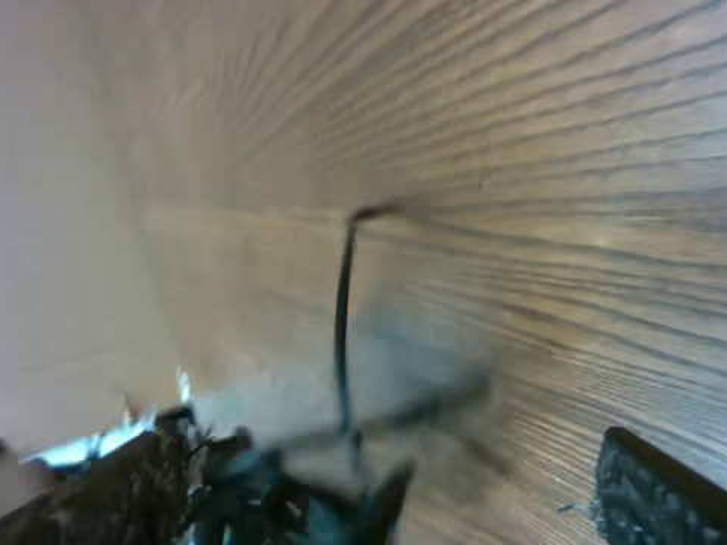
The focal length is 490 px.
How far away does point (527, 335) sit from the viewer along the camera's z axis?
20.2 centimetres

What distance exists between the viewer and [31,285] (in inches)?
32.44

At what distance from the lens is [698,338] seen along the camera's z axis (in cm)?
14.3

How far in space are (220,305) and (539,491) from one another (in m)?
0.46

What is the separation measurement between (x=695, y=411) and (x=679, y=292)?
40 mm

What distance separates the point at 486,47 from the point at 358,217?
0.425ft

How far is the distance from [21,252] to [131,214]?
16.9 cm

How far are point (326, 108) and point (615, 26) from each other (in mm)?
177

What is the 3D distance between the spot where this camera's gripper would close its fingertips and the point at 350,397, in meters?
0.27

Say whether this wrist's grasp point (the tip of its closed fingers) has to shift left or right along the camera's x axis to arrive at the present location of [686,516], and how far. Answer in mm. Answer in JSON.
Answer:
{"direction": "right", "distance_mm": 37}

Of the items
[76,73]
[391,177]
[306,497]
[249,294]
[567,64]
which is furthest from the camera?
[76,73]

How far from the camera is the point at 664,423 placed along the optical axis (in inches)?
6.28

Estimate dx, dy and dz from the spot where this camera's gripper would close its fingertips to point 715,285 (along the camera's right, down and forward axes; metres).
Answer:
(0.096, -0.031, 0.040)

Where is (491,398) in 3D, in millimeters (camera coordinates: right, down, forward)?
(62, 61, 231)

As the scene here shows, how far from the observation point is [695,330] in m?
0.14

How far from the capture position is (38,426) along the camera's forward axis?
85.7cm

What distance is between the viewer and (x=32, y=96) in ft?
2.60

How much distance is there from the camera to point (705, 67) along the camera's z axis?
0.407ft

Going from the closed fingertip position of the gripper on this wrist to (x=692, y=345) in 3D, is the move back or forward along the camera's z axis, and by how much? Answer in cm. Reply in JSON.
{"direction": "forward", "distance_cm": 5.1}

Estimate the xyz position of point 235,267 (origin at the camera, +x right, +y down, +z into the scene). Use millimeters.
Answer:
(-129, -5, 512)

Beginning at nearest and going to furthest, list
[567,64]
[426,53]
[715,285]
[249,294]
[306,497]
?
[715,285]
[567,64]
[306,497]
[426,53]
[249,294]

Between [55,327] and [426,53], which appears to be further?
[55,327]

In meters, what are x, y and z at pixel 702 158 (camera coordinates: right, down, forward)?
(0.095, -0.032, 0.130)

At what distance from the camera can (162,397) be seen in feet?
3.15

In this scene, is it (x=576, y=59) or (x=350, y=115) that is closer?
(x=576, y=59)

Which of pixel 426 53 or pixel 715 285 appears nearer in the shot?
pixel 715 285
